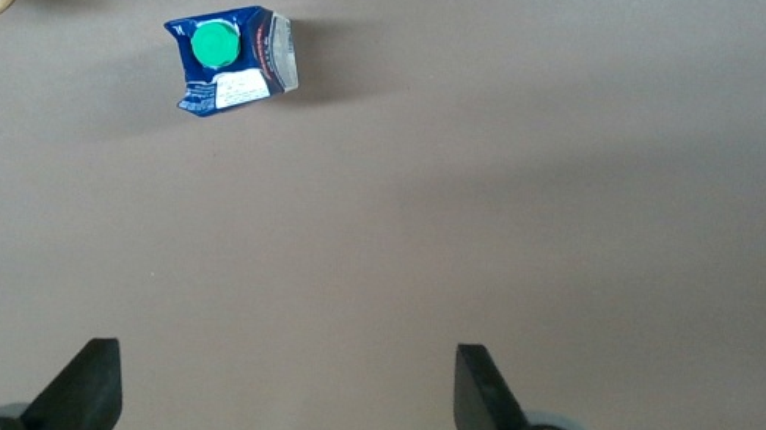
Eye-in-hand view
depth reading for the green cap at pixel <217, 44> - 15 inches.
